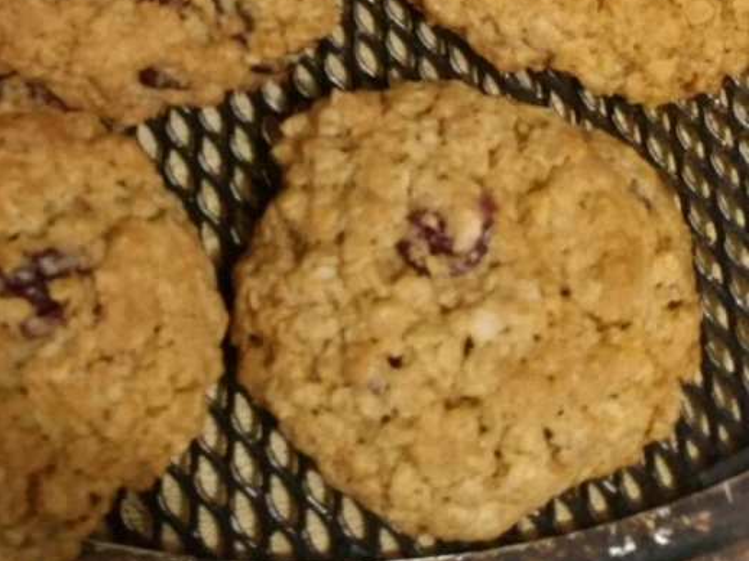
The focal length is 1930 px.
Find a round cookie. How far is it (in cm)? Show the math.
Position in the image: (463, 305)
Opposite edges: (263, 223), (680, 392)
Span in pixels = sqrt((680 - 263)^2 + (392 - 223)^2) = 450 px
True span ≈ 6.9 cm
Distance = focal length * true span / span in pixels = 1930 * 6.9 / 450 = 29.6 cm
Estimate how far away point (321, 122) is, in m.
0.308
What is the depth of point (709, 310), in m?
0.317
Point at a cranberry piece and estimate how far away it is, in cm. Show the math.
Position in the image: (443, 242)
Opposite edges: (398, 252), (493, 229)
Span in pixels = sqrt((493 - 398)^2 + (252 - 229)^2) = 98 px
True span ≈ 1.5 cm
Distance = focal length * true span / span in pixels = 1930 * 1.5 / 98 = 29.5 cm
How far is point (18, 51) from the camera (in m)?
0.306
